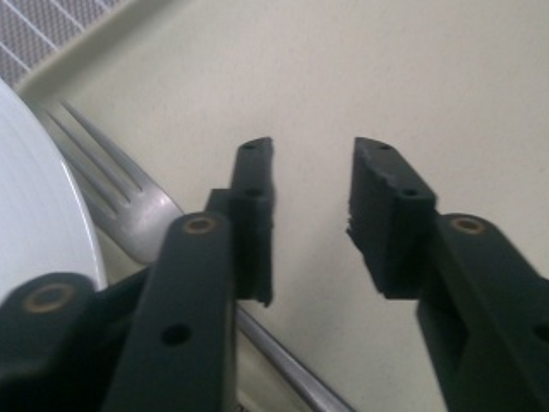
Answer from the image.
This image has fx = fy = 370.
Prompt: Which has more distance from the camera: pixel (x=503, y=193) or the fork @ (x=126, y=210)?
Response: pixel (x=503, y=193)

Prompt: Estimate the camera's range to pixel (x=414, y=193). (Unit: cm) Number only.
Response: 8.2

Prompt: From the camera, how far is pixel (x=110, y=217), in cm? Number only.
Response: 13.3

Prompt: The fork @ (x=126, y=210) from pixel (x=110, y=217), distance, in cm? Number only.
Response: 0.6

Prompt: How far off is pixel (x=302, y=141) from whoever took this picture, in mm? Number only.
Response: 152

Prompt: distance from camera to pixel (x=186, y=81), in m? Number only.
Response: 0.149

